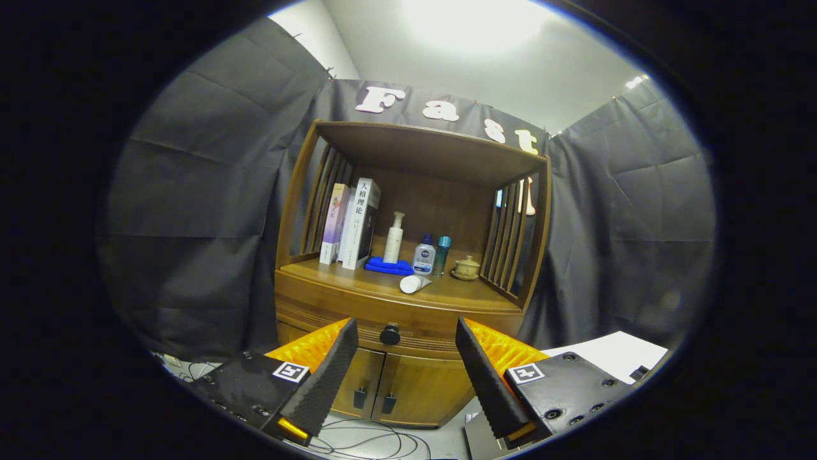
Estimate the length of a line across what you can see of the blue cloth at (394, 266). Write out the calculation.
Real size ≈ 12.8 cm
Edge pixels: (367, 262), (412, 269)
Apparent size = √((412 − 367)² + (269 − 262)²) = 46 px
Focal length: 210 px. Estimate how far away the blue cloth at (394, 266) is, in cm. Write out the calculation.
Depth = focal length × real size / apparent size = 210 × 12.8 / 46 = 58.4 cm
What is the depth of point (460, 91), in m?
1.449
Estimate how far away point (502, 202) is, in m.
0.621
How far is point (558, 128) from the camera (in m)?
1.410
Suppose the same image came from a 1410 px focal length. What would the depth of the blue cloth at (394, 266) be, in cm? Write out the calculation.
Depth = focal length × real size / apparent size = 1410 × 12.8 / 46 = 392.3 cm
